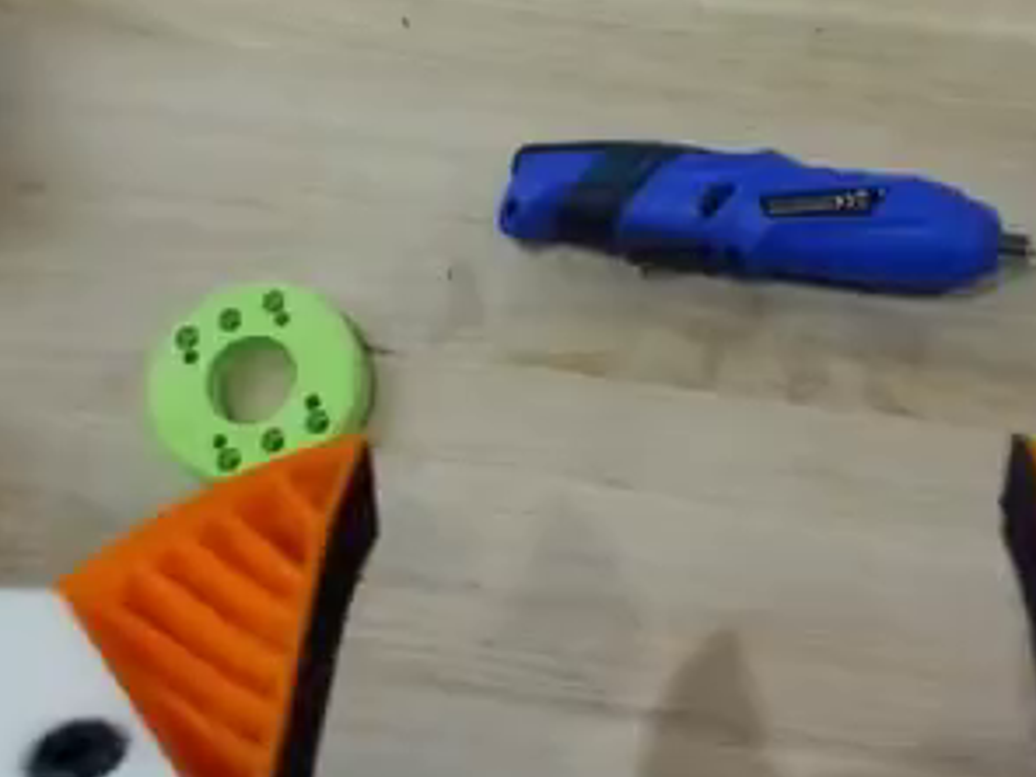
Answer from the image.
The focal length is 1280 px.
> Let me know the length of the screwdriver @ (747, 218). Give it in cm. Return JSON.
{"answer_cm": 22.2}
> Verify: width of the screwdriver @ (747, 218) > 10 centimeters? Return JSON.
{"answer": false}
